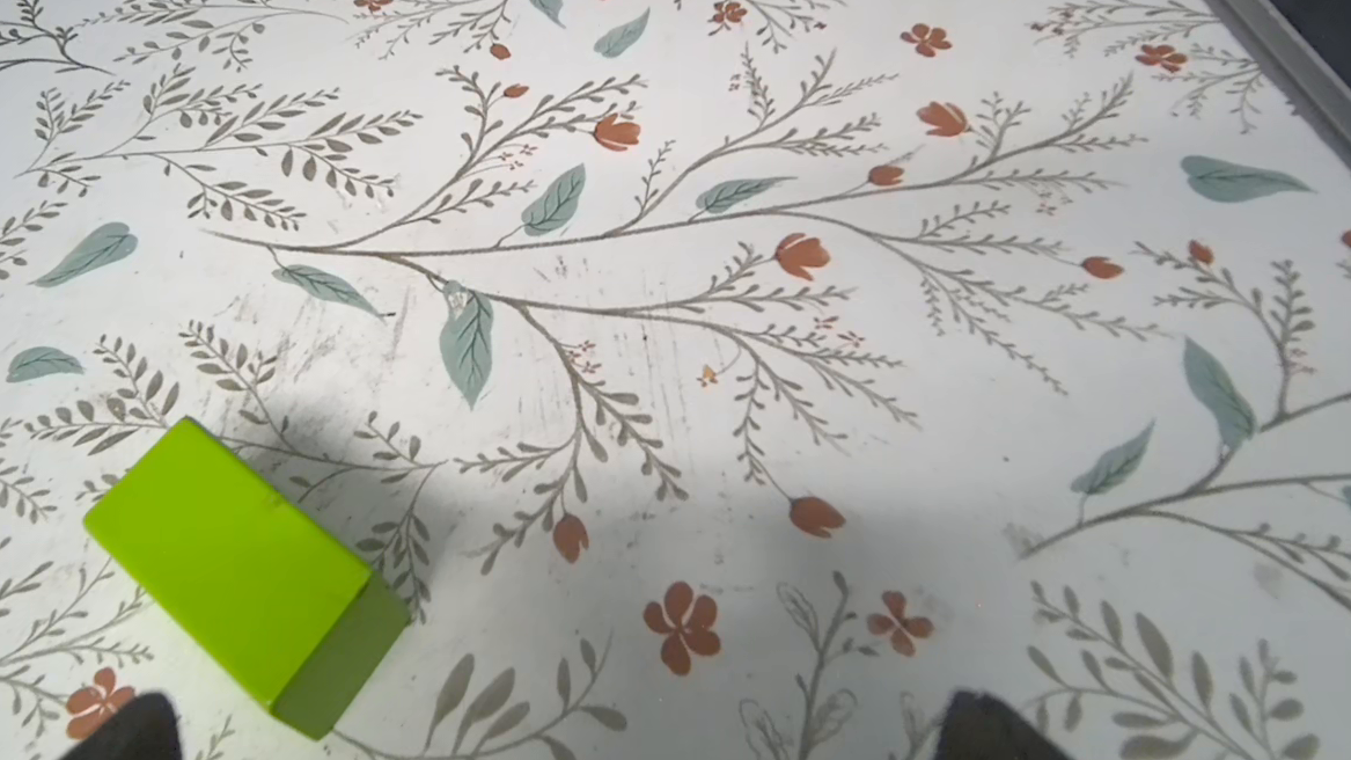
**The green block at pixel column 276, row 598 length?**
I'd say 2.6 inches.

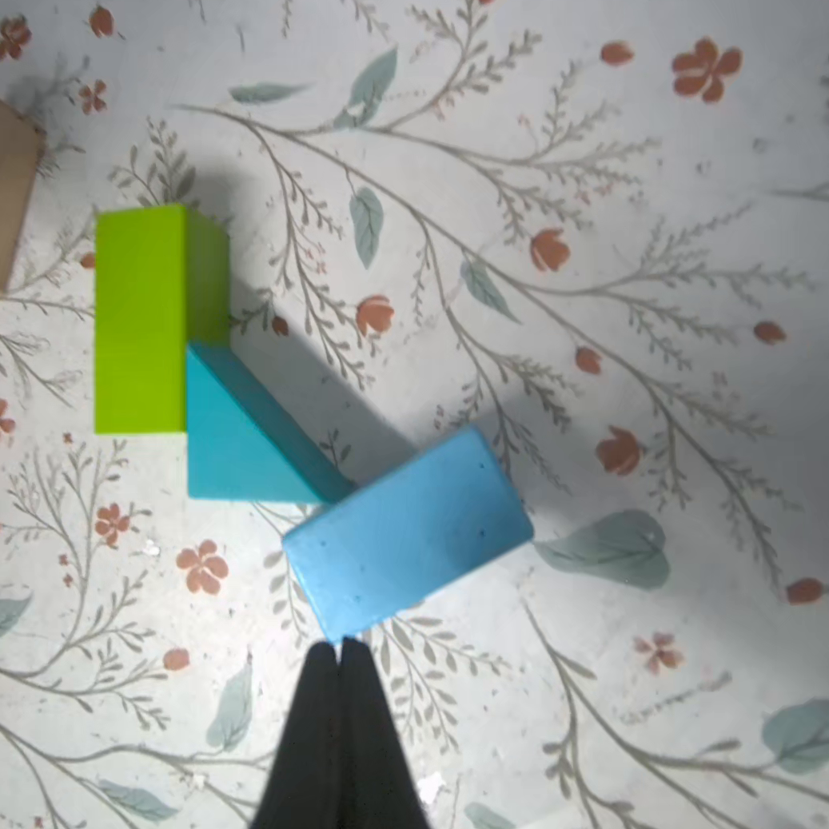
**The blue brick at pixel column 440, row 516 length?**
I'd say 2.2 inches.

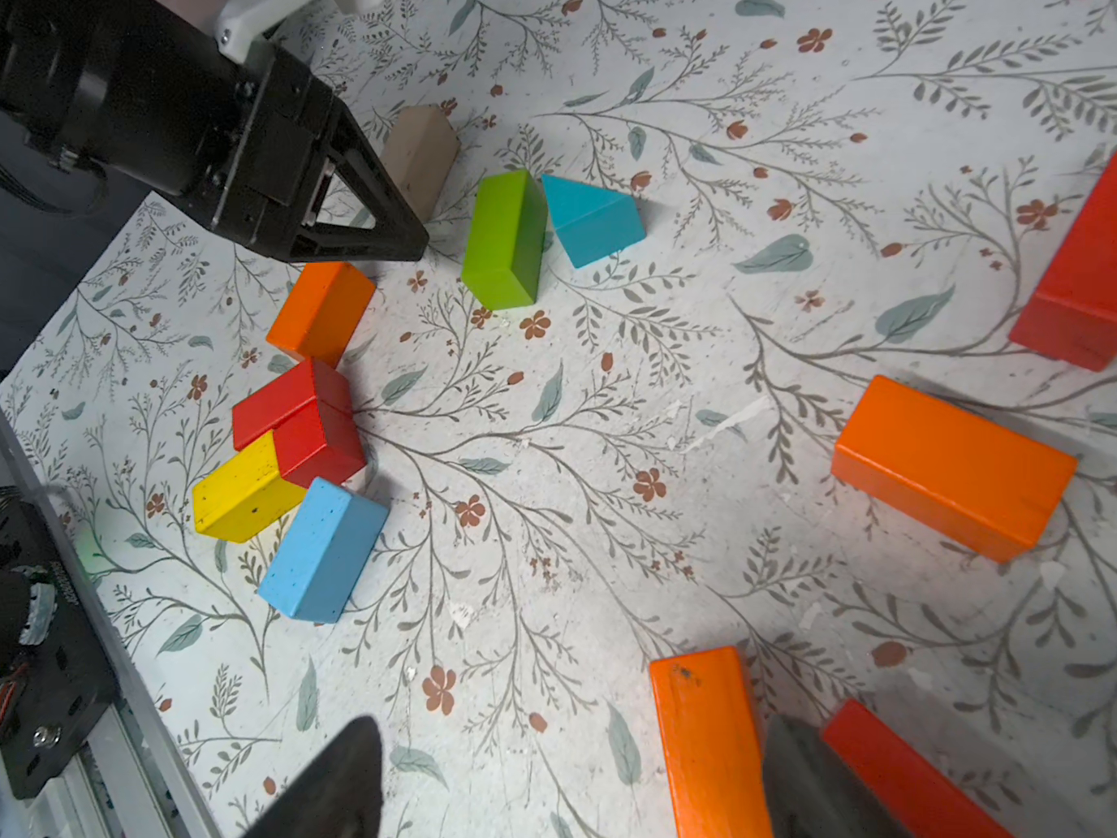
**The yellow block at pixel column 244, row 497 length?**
I'd say 2.2 inches.

